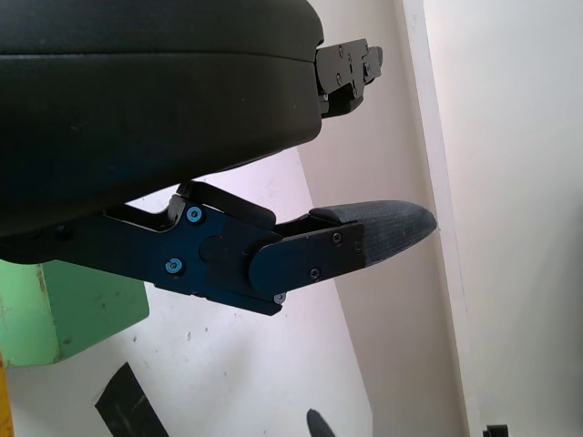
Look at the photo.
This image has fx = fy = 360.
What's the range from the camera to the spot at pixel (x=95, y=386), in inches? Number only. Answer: 6.8
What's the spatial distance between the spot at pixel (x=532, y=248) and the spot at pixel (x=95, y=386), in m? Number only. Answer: 0.617
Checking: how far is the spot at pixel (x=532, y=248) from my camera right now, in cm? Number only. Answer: 56.1
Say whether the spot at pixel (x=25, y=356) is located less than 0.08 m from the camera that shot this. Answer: no
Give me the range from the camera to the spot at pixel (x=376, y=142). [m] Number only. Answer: 0.498
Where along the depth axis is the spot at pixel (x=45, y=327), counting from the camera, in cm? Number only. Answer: 12.2
